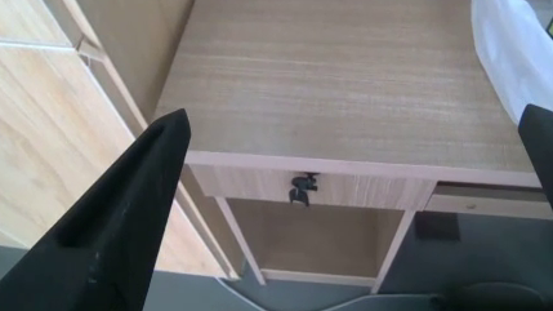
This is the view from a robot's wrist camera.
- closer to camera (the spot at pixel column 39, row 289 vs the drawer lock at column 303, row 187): the spot at pixel column 39, row 289
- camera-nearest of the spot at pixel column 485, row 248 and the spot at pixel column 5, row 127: the spot at pixel column 5, row 127
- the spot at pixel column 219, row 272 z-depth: 96.9cm
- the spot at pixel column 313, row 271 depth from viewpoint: 92.7cm
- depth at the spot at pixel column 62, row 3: 34.1cm
